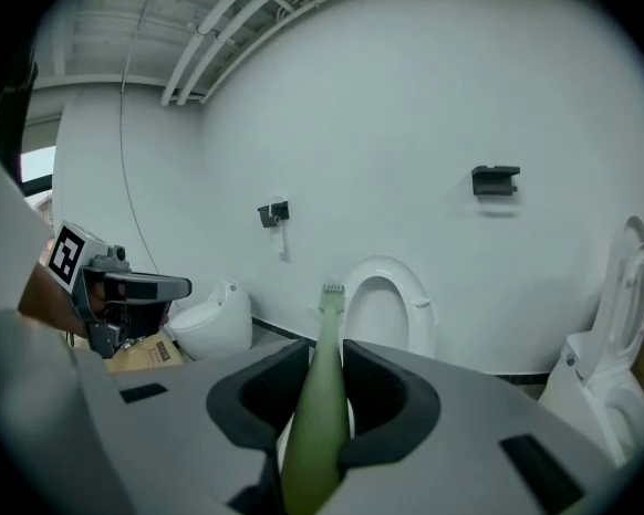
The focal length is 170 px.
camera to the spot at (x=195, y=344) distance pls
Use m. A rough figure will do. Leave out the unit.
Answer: 0.96
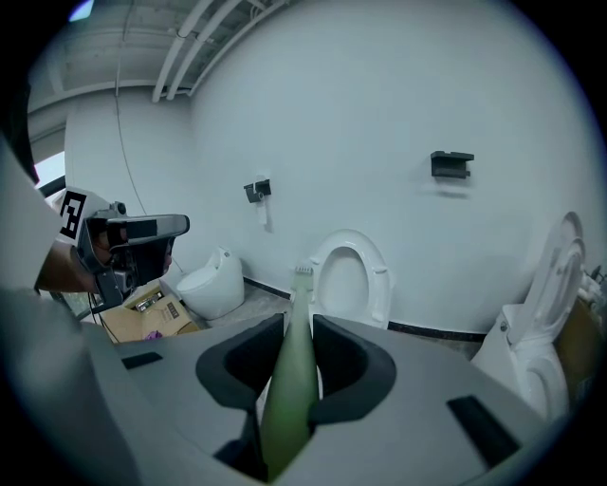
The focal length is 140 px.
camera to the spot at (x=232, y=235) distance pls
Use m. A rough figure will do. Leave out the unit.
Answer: 1.49
